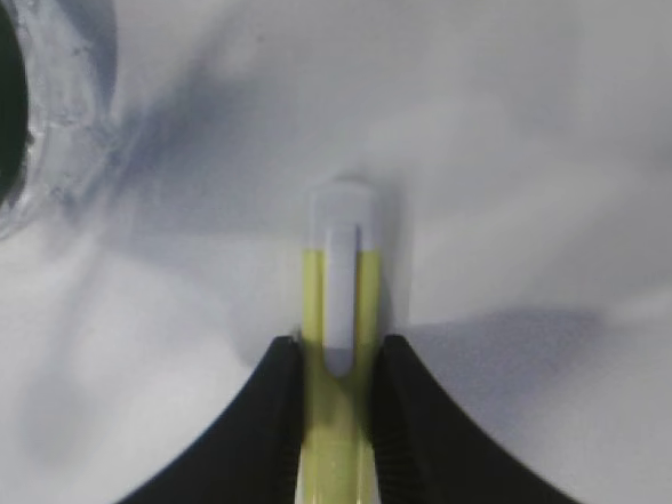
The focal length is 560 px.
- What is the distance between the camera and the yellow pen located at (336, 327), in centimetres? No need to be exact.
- Maybe 11cm.
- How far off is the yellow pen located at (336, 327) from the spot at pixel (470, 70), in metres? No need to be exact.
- About 0.06m.
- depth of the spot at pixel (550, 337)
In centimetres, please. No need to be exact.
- About 12cm from the camera.
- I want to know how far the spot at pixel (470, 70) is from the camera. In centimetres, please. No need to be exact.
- 11cm from the camera.
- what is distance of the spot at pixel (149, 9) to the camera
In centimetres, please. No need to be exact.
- 11cm.
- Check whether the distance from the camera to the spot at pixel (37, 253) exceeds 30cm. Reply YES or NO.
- NO
